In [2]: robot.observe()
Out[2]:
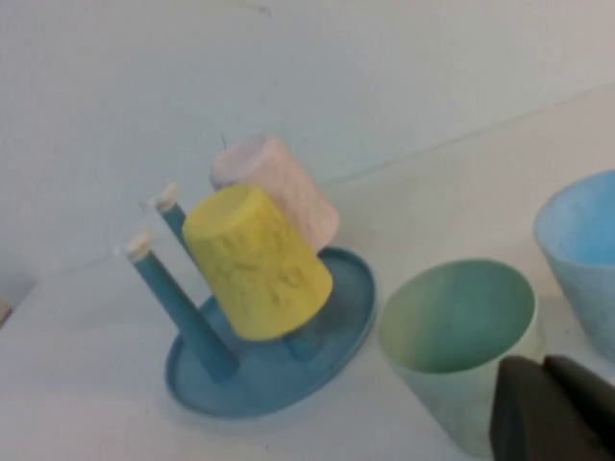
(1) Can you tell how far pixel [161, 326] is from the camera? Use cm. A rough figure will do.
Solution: 58
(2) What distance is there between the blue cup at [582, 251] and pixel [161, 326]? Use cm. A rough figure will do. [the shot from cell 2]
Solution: 40
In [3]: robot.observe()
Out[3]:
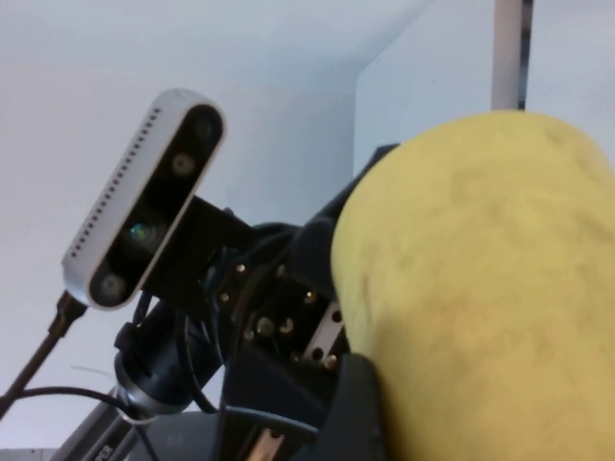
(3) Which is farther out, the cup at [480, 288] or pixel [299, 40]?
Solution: pixel [299, 40]
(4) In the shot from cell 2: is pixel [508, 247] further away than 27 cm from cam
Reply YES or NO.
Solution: YES
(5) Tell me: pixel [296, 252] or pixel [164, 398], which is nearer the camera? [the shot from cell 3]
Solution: pixel [296, 252]
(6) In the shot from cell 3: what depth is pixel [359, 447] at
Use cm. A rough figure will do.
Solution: 8
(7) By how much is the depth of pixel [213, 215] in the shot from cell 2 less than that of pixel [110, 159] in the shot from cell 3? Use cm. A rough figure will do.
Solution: 79
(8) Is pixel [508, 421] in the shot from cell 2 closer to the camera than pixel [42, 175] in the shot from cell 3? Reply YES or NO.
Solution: YES
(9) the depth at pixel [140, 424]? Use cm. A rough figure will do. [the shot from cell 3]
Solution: 38
